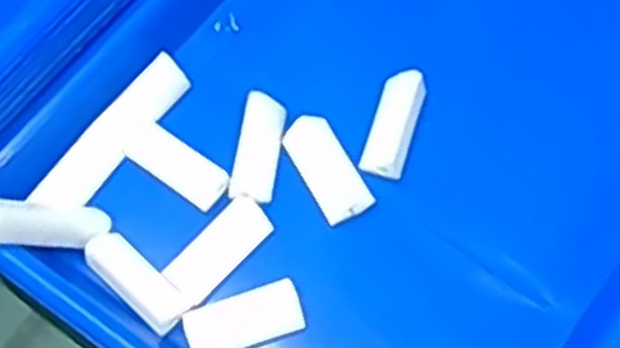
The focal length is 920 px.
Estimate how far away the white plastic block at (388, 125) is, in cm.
39.3
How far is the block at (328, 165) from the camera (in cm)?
38.6
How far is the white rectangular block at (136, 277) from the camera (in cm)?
36.6
